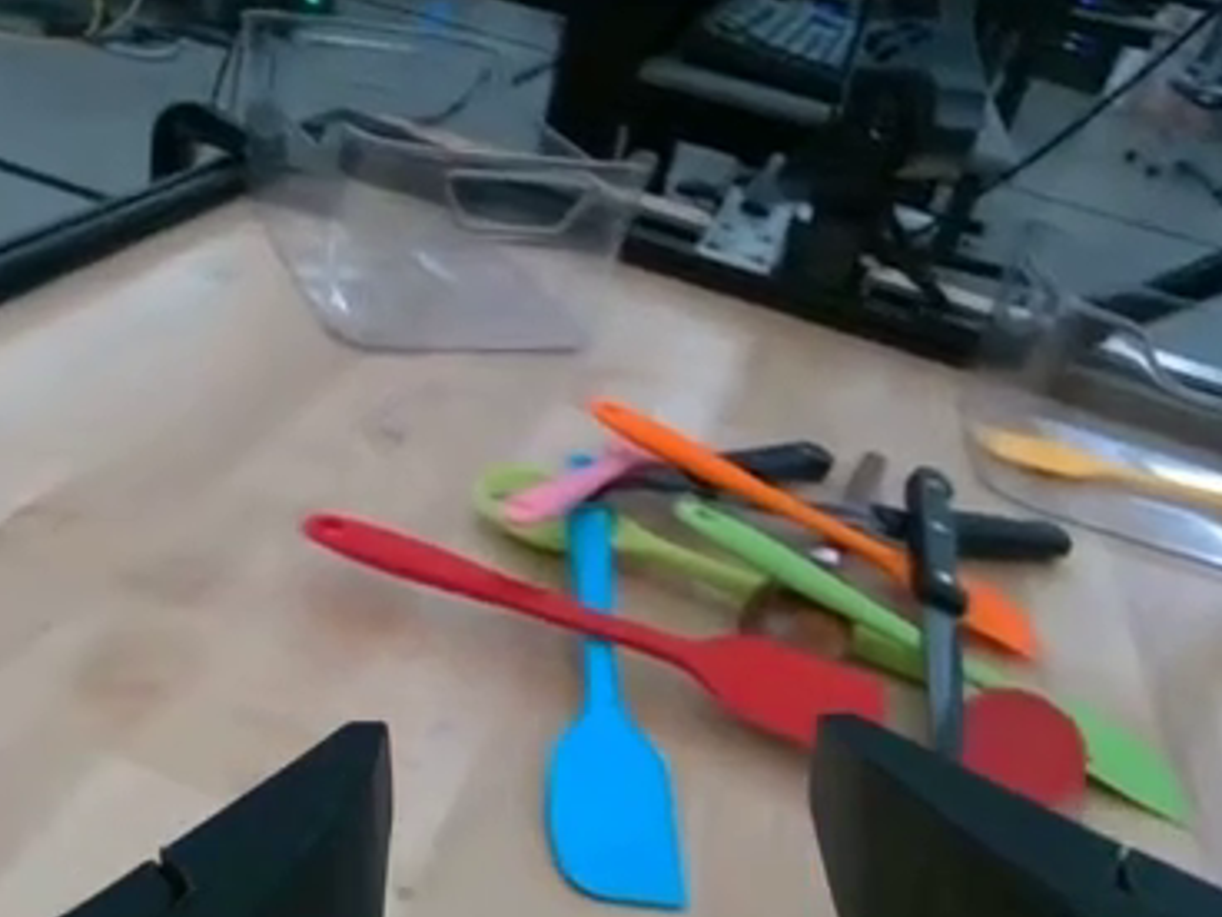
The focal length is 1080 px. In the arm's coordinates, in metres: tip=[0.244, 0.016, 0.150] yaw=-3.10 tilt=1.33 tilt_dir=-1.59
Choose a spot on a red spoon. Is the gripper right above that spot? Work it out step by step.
Red spoon: pixel (702, 649)
Spot straight below the gripper: below the image
Offset right in the image ≈ 0.093 m
Offset up in the image ≈ 0.207 m
Image right, in the arm's axes = (cos(yaw), sin(yaw)) = (cos(-3.10), sin(-3.10)) = (-0.999, -0.042)
Image up, in the arm's axes = (-sin(yaw), cos(yaw)) = (0.042, -0.999)
Move = offset right * image right + offset up * image up = 0.093 * (-0.999, -0.042) + 0.207 * (0.042, -0.999) = (-0.084, -0.211) m
Target = tip + move = (0.244, 0.016) + (-0.084, -0.211) = (0.160, -0.195) m
Length of the move = sqrt((-0.084)^2 + (-0.211)^2) = 0.227 m
Lined up (within 0.02 m)? 0.227 >= 0.02, so no
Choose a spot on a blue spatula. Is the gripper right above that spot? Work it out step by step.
Blue spatula: pixel (609, 772)
Spot straight below the gripper: below the image
Offset right in the image ≈ 0.060 m
Offset up in the image ≈ 0.158 m
Image right, in the arm's axes = (cos(yaw), sin(yaw)) = (cos(-3.10), sin(-3.10)) = (-0.999, -0.042)
Image up, in the arm's axes = (-sin(yaw), cos(yaw)) = (0.042, -0.999)
Move = offset right * image right + offset up * image up = 0.060 * (-0.999, -0.042) + 0.158 * (0.042, -0.999) = (-0.053, -0.160) m
Target = tip + move = (0.244, 0.016) + (-0.053, -0.160) = (0.191, -0.144) m
Length of the move = sqrt((-0.053)^2 + (-0.160)^2) = 0.169 m
Lined up (within 0.02 m)? 0.169 >= 0.02, so no
